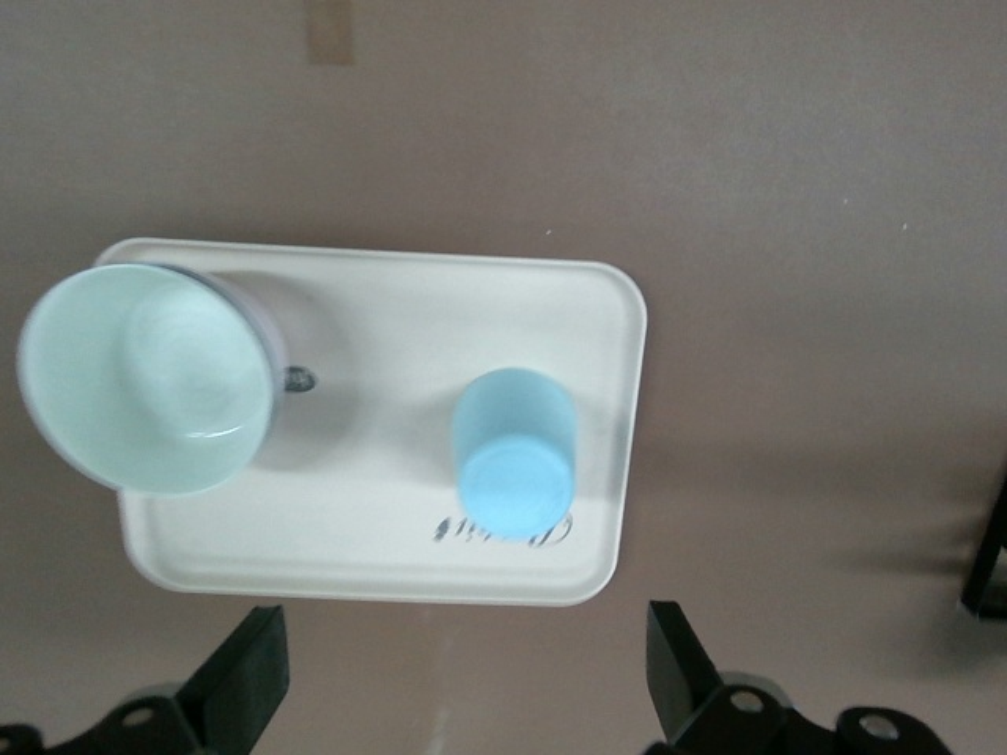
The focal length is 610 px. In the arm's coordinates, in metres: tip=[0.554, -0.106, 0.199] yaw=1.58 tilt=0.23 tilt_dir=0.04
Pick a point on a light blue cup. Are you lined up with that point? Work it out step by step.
Light blue cup: pixel (515, 417)
Spot straight below the gripper: (484, 415)
Offset right in the picture ≈ 0.015 m
Offset up in the picture ≈ 0.000 m
Picture right, in the arm's axes = (cos(yaw), sin(yaw)) = (cos(1.58), sin(1.58)) = (-0.009, 1.000)
Picture up, in the arm's axes = (-sin(yaw), cos(yaw)) = (-1.000, -0.009)
Move = offset right * picture right + offset up * picture up = 0.015 * (-0.009, 1.000) + 0.000 * (-1.000, -0.009) = (0.000, 0.015) m
Goal = tip + move = (0.554, -0.106) + (0.000, 0.015) = (0.554, -0.091) m
Length of the move = sqrt(0.000^2 + 0.015^2) = 0.015 m
Lined up (within 0.02 m)? 0.015 < 0.02, so yes
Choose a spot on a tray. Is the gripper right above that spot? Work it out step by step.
Tray: pixel (343, 510)
Spot straight below the gripper: (484, 415)
Offset right in the picture ≈ -0.092 m
Offset up in the picture ≈ -0.082 m
Picture right, in the arm's axes = (cos(yaw), sin(yaw)) = (cos(1.58), sin(1.58)) = (-0.009, 1.000)
Picture up, in the arm's axes = (-sin(yaw), cos(yaw)) = (-1.000, -0.009)
Move = offset right * picture right + offset up * picture up = -0.092 * (-0.009, 1.000) + (-0.082) * (-1.000, -0.009) = (0.083, -0.091) m
Goal = tip + move = (0.554, -0.106) + (0.083, -0.091) = (0.637, -0.197) m
Length of the move = sqrt(0.083^2 + (-0.091)^2) = 0.123 m
Lined up (within 0.02 m)? 0.123 >= 0.02, so no
